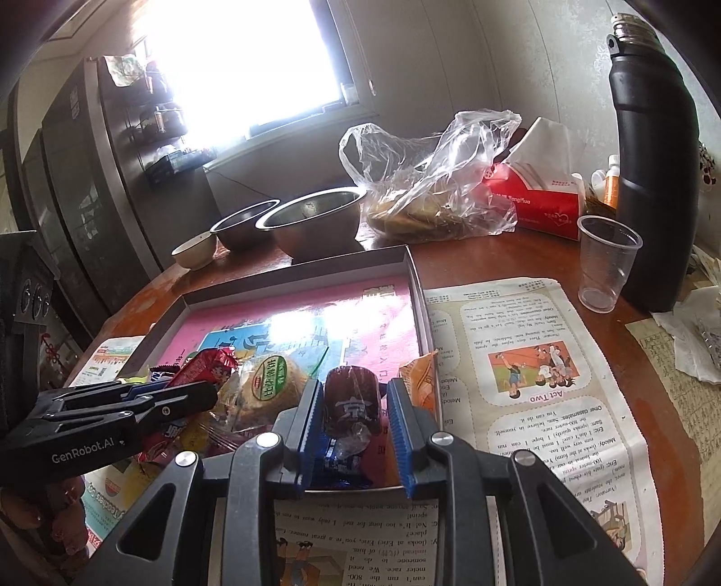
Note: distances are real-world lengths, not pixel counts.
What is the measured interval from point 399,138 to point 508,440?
1.196 feet

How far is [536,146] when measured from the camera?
0.875 ft

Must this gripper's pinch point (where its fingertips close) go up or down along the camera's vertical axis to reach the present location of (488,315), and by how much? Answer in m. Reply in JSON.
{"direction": "up", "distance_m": 0.036}

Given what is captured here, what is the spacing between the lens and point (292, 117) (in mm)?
1111

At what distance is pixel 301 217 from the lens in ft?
1.495

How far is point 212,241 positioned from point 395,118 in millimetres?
1031

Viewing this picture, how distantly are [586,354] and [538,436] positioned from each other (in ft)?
0.276

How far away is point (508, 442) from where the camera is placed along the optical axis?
0.431 feet

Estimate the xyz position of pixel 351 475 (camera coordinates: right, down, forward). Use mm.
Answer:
(-3, 75, 115)

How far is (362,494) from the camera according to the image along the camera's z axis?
0.323 ft

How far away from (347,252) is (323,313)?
0.158 metres

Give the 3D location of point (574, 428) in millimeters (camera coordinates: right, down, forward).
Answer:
(133, 69, 120)

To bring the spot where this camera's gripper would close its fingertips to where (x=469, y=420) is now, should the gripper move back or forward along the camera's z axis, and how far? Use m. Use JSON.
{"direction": "forward", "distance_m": 0.023}

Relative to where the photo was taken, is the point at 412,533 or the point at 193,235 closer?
the point at 412,533

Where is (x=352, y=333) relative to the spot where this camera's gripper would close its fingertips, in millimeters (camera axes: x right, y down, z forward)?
(-6, -22, 100)

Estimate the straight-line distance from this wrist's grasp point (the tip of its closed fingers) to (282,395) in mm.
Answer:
38

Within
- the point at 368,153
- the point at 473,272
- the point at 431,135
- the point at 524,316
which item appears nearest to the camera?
the point at 524,316

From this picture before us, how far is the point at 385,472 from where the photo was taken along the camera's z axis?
4.55 inches

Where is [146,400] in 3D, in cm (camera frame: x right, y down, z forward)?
(-11.1, 4.5, 11.0)

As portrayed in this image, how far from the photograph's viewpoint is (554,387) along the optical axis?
0.147 m

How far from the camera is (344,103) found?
1044 millimetres

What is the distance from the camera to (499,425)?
14.2cm

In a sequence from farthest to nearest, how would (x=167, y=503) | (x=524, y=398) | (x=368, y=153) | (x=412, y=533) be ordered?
(x=368, y=153)
(x=524, y=398)
(x=412, y=533)
(x=167, y=503)

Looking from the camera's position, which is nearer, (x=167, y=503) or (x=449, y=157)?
(x=167, y=503)

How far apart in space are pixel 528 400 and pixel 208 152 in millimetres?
1394

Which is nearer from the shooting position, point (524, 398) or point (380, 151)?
point (524, 398)

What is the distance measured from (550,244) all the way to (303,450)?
0.366 m
